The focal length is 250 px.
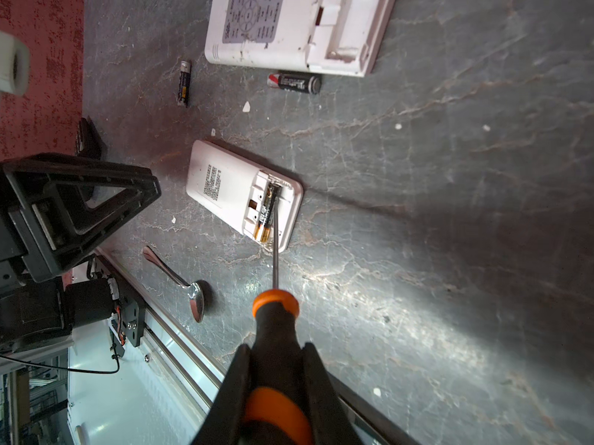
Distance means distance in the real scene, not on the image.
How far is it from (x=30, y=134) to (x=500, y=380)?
76.9cm

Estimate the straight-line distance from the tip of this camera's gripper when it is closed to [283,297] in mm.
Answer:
22

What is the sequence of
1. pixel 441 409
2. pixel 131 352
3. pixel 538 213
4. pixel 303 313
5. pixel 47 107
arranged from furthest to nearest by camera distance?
pixel 47 107 → pixel 131 352 → pixel 303 313 → pixel 441 409 → pixel 538 213

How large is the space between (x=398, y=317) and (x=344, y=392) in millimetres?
65

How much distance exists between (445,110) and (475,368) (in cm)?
12.0

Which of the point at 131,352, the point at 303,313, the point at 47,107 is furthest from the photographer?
the point at 47,107

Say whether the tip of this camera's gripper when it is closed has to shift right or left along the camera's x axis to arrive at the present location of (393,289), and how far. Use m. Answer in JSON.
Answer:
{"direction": "right", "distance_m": 0.066}

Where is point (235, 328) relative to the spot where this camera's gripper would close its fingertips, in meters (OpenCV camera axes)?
(-0.048, 0.045, 0.140)

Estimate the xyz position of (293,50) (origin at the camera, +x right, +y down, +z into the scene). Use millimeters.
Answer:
(-3, -105, 160)

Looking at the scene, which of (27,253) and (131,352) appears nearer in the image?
(27,253)

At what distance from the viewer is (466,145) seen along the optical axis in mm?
129

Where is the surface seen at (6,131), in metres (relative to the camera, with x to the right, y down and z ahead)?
(-0.576, -0.170, 0.433)

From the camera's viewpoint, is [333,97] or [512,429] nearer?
[512,429]

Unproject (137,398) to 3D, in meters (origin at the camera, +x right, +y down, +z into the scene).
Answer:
(-0.248, 0.254, 0.369)

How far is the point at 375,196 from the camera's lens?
0.155m

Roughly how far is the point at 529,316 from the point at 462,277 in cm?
2.6

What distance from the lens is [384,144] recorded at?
5.91 inches

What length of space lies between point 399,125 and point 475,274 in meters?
0.081

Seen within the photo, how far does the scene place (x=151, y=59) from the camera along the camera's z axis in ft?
0.984

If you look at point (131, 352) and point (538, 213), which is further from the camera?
point (131, 352)

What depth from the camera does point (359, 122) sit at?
157 mm

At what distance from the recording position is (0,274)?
0.414 feet

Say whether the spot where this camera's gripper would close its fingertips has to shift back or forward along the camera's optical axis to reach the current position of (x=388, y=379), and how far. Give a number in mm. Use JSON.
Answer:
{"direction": "forward", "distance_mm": 62}

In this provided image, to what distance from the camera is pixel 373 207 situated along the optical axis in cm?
15.6

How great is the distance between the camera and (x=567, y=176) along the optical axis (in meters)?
0.112

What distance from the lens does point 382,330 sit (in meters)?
0.157

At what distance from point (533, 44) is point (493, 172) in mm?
51
